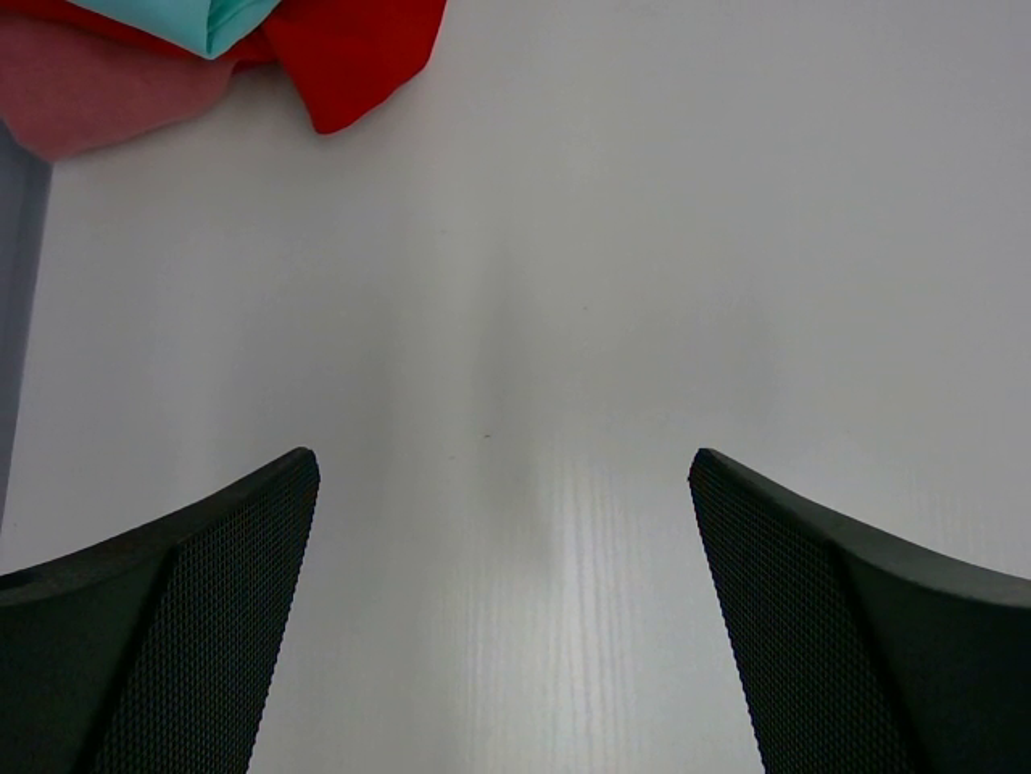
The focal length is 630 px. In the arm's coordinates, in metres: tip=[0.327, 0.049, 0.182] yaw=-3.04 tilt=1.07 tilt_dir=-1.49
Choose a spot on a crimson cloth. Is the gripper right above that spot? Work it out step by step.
Crimson cloth: at (345, 52)
Where the gripper would land: (493, 491)
Gap right in the picture ≈ -0.072 m
Gap up in the picture ≈ 0.205 m
Picture right, in the arm's axes = (cos(yaw), sin(yaw)) = (cos(-3.04), sin(-3.04)) = (-0.995, -0.101)
Picture up, in the arm's axes = (-sin(yaw), cos(yaw)) = (0.101, -0.995)
Move = gap right × picture right + gap up × picture up = -0.072 × (-0.995, -0.101) + 0.205 × (0.101, -0.995) = (0.092, -0.197) m
Target = tip + move = (0.327, 0.049) + (0.092, -0.197) = (0.419, -0.148) m
Distance to move = √(0.092² + (-0.197)²) = 0.217 m
Lined up (within 0.02 m)? 0.217 ≥ 0.02, so no
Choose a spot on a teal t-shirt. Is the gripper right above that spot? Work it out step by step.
Teal t-shirt: at (205, 28)
Where the gripper would land: (493, 491)
Gap right in the picture ≈ -0.111 m
Gap up in the picture ≈ 0.168 m
Picture right, in the arm's axes = (cos(yaw), sin(yaw)) = (cos(-3.04), sin(-3.04)) = (-0.995, -0.101)
Picture up, in the arm's axes = (-sin(yaw), cos(yaw)) = (0.101, -0.995)
Move = gap right × picture right + gap up × picture up = -0.111 × (-0.995, -0.101) + 0.168 × (0.101, -0.995) = (0.127, -0.156) m
Target = tip + move = (0.327, 0.049) + (0.127, -0.156) = (0.454, -0.107) m
Distance to move = √(0.127² + (-0.156)²) = 0.201 m
Lined up (within 0.02 m)? 0.201 ≥ 0.02, so no
